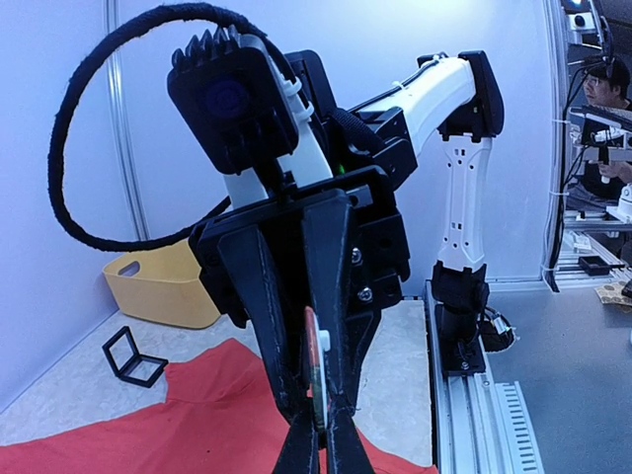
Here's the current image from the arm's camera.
distance from camera to pixel (569,458): 28.3 centimetres
nearer to lens (pixel (156,194) / pixel (53,429)): pixel (53,429)
pixel (162,349)/pixel (495,442) closer to camera: pixel (495,442)
